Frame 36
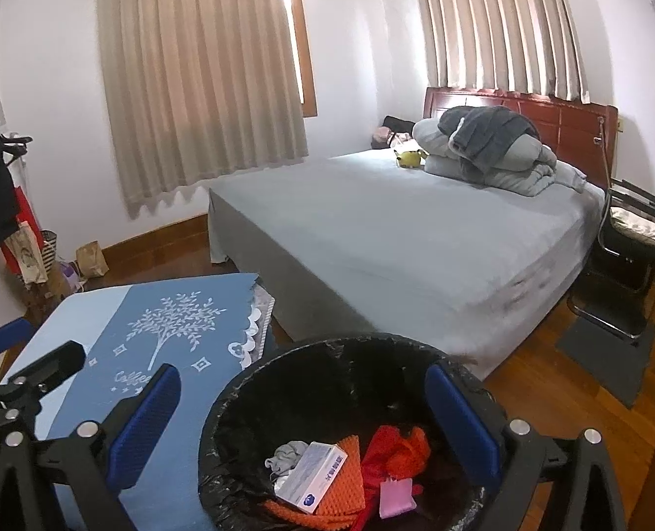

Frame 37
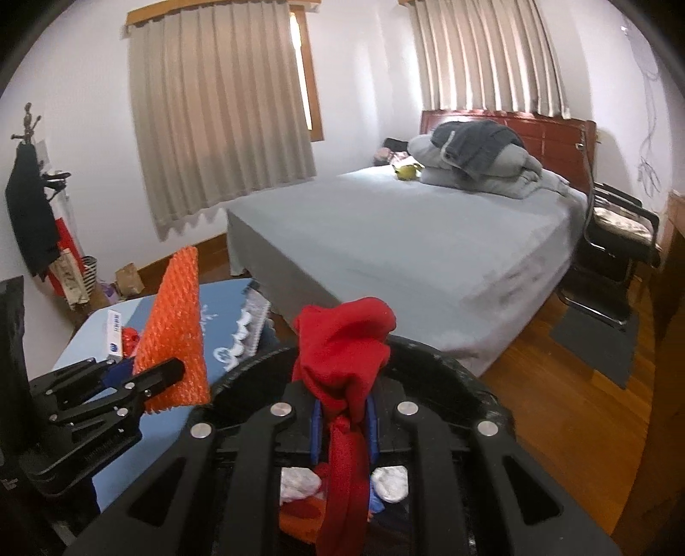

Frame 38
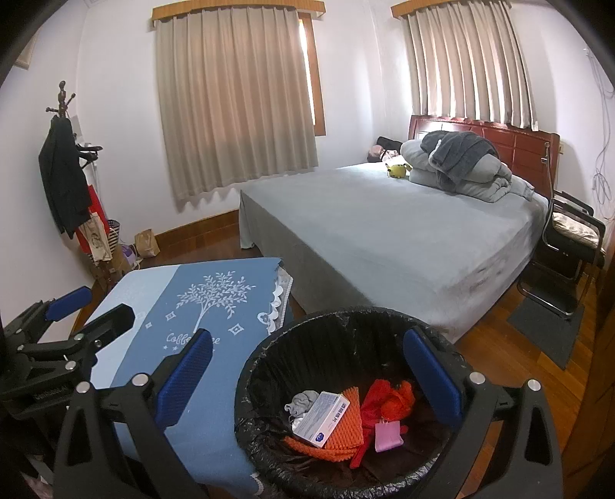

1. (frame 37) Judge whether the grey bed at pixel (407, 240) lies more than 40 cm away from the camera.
yes
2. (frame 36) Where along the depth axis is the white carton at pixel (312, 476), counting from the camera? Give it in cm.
31.9 cm
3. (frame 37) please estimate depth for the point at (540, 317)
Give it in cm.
96.9 cm
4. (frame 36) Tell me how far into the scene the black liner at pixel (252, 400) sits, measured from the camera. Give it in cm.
36.1 cm
